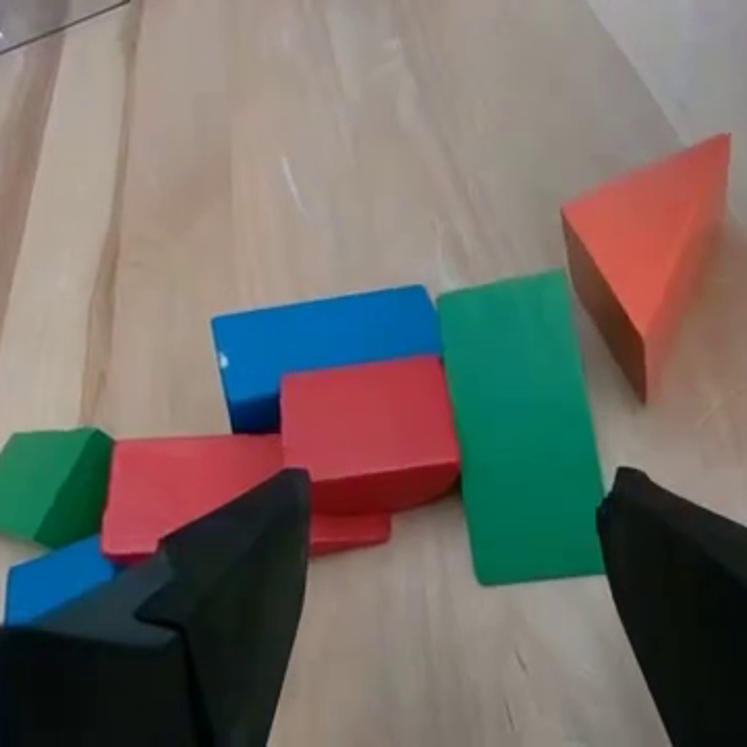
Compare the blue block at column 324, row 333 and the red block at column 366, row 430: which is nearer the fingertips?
The red block is the closer one.
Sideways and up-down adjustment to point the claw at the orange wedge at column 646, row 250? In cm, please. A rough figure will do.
Shift 4 centimeters to the right and 3 centimeters up.
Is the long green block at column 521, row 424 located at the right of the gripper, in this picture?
Yep.
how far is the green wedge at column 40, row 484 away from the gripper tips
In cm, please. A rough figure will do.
Something like 12 centimeters.
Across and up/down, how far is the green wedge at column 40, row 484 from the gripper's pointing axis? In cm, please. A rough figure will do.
In the tool frame, pointing the fingers straight at the green wedge at column 40, row 484 calls for a shift of 10 centimeters to the left and 3 centimeters down.
